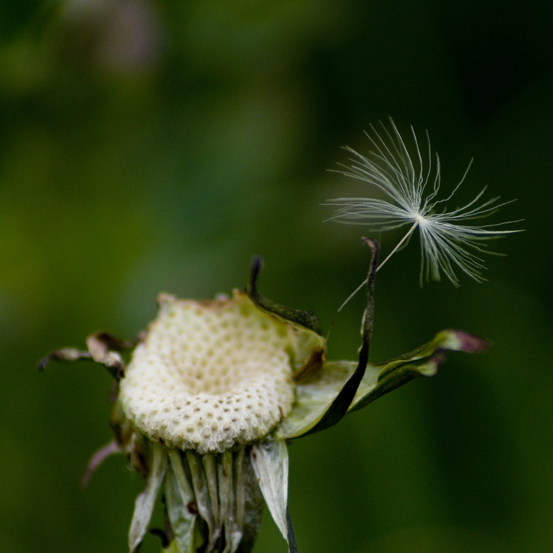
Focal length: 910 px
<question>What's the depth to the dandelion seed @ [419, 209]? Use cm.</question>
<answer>4.8 centimetres.</answer>
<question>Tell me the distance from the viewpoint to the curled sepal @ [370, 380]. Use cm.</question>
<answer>4.4 centimetres.</answer>
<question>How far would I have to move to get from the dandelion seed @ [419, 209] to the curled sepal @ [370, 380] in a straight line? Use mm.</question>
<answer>10 millimetres.</answer>
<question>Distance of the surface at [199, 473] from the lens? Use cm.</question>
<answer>4.3 centimetres.</answer>
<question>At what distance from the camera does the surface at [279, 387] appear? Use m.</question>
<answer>0.045 metres.</answer>
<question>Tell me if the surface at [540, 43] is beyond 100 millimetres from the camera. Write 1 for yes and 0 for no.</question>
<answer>0</answer>
